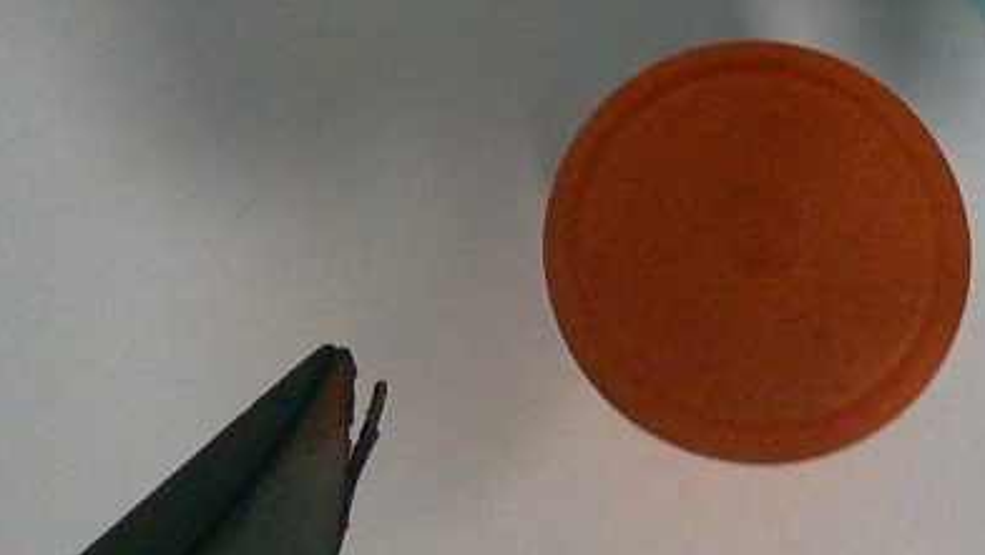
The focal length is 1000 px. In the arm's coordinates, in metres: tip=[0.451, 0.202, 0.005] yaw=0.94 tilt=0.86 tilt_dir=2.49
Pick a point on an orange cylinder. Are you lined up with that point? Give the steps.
Orange cylinder: pixel (757, 249)
Spot straight below the gripper: (713, 359)
Gap right in the image: about 0.005 m
Gap up in the image: about 0.012 m
Image right, in the arm's axes = (cos(yaw), sin(yaw)) = (cos(0.94), sin(0.94)) = (0.590, 0.808)
Image up, in the arm's axes = (-sin(yaw), cos(yaw)) = (-0.808, 0.590)
Move = gap right * image right + gap up * image up = 0.005 * (0.590, 0.808) + 0.012 * (-0.808, 0.590) = (-0.007, 0.011) m
Target = tip + move = (0.451, 0.202) + (-0.007, 0.011) = (0.444, 0.213) m
Distance to move = sqrt((-0.007)^2 + 0.011^2) = 0.013 m
Lined up (within 0.02 m)? 0.013 < 0.02, so yes
